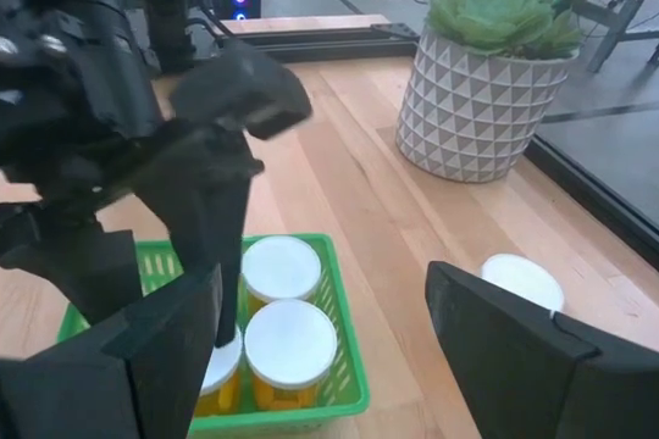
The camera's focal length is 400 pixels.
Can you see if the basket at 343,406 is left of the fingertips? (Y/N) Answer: N
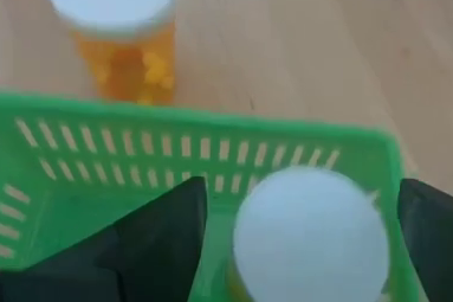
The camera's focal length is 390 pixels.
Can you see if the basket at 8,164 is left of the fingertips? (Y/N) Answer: Y
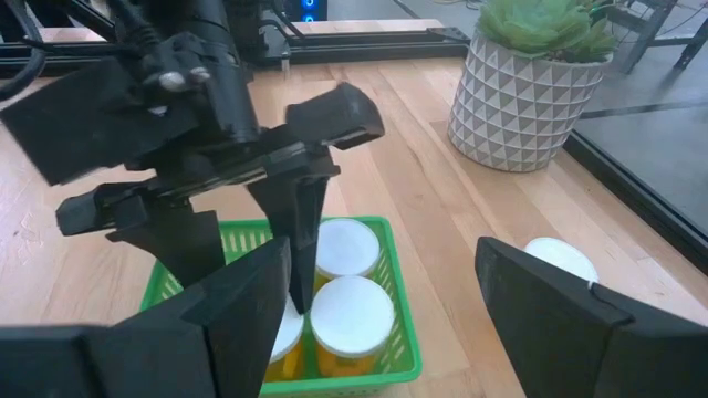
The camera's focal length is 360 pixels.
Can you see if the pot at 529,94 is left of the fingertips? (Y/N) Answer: N
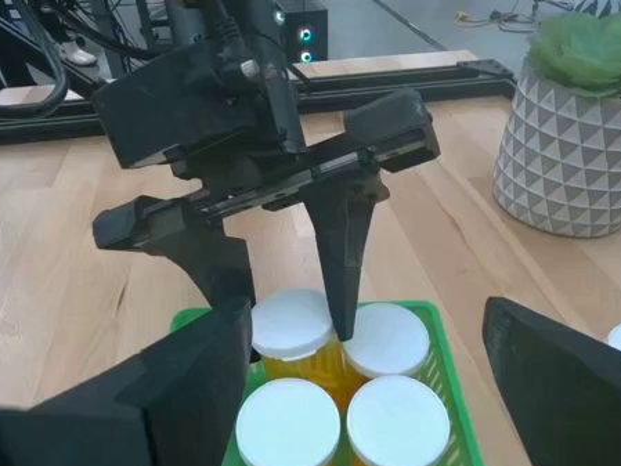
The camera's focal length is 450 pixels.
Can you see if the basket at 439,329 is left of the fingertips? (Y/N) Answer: N
